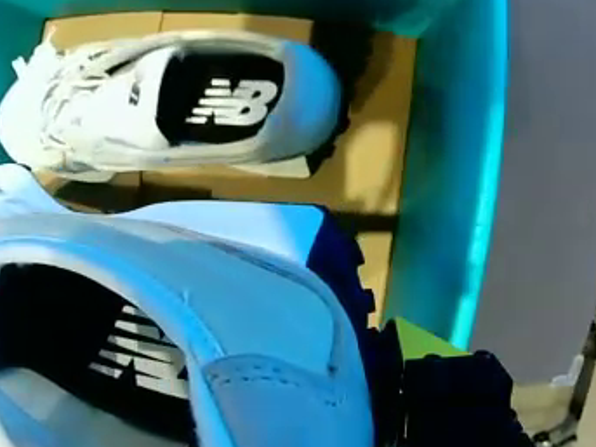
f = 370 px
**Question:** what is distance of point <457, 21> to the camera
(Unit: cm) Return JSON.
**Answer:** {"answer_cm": 16.4}

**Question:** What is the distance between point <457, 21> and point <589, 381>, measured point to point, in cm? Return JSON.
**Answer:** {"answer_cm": 162.4}

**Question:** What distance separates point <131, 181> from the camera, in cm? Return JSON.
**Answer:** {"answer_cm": 28.6}

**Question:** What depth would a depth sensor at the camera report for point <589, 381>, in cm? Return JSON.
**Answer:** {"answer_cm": 106.5}

